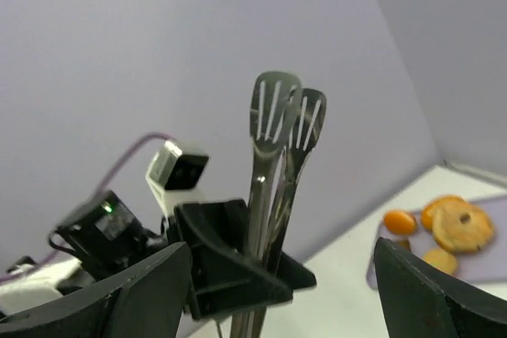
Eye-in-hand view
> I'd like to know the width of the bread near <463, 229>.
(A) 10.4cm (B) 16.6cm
(A) 10.4cm
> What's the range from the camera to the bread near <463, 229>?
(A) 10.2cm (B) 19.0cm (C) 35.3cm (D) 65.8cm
(D) 65.8cm
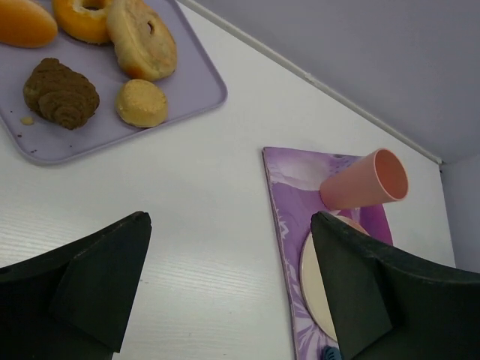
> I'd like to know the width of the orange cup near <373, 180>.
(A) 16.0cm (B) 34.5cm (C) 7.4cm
(C) 7.4cm
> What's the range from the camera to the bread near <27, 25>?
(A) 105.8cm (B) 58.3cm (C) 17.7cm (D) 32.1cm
(D) 32.1cm
